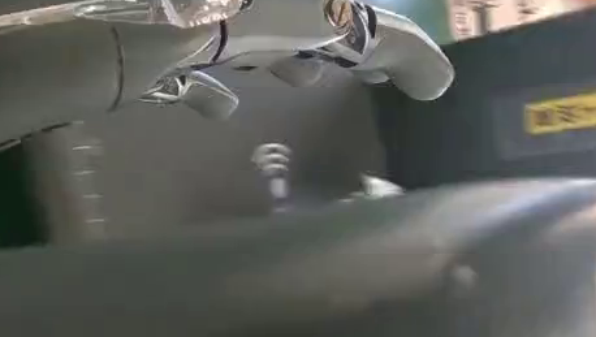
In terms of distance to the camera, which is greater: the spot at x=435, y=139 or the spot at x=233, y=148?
spot at x=435, y=139

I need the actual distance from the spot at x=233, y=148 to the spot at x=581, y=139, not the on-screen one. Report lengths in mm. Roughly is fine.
263

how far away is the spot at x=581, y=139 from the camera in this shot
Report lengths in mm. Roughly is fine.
406

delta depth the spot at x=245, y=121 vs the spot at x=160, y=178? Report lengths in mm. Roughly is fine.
61

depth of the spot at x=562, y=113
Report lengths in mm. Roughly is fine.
410

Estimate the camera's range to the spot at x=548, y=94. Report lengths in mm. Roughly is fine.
413

